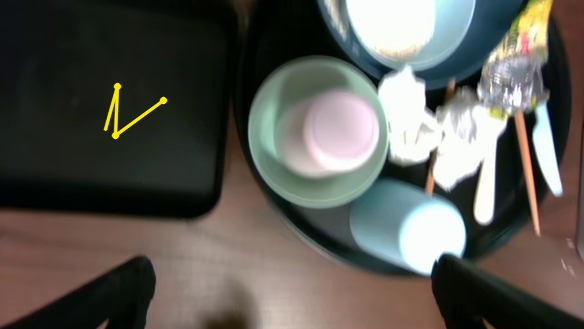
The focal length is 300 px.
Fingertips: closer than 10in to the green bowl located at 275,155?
yes
